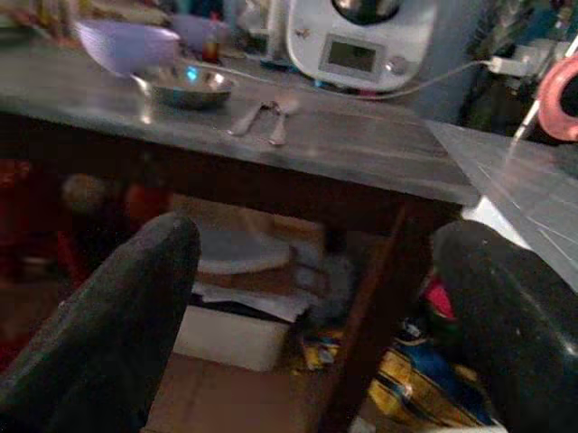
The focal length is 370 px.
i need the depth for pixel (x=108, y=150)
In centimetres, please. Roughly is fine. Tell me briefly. Looking through the camera, pixel (x=108, y=150) is about 42cm away.
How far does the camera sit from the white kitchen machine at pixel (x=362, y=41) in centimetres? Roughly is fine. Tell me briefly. The z-distance from the camera to the white kitchen machine at pixel (x=362, y=41) is 72cm.
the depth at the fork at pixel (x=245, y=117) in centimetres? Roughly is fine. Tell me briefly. The camera sees the fork at pixel (x=245, y=117) at a depth of 45cm.
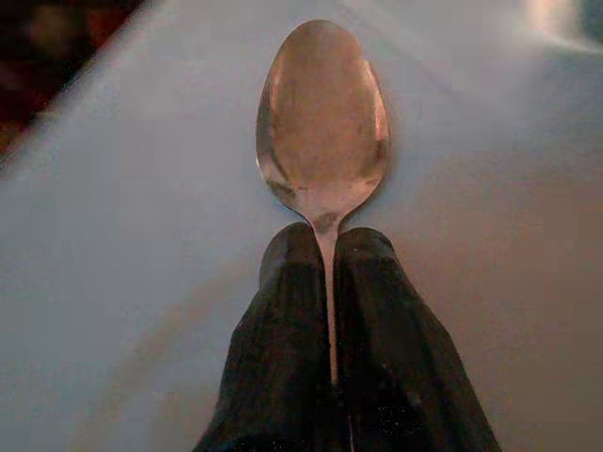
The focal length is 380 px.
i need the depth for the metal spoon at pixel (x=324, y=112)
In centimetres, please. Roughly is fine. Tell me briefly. Looking through the camera, the metal spoon at pixel (x=324, y=112) is about 12cm away.
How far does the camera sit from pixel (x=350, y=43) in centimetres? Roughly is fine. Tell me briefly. The z-distance from the camera to pixel (x=350, y=43) is 12cm.
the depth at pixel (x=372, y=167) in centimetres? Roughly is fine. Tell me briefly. The camera sees pixel (x=372, y=167) at a depth of 11cm.
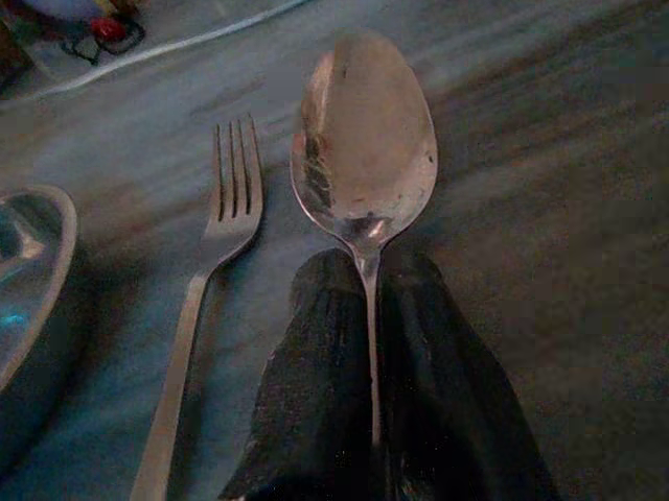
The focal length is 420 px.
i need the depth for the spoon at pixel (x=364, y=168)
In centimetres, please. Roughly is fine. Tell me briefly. Looking through the camera, the spoon at pixel (x=364, y=168) is about 12cm away.
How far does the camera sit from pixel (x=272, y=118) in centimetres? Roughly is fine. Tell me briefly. The z-distance from the camera to pixel (x=272, y=118) is 17cm.
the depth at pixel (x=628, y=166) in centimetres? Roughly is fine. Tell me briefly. The camera sees pixel (x=628, y=166) at a depth of 10cm.
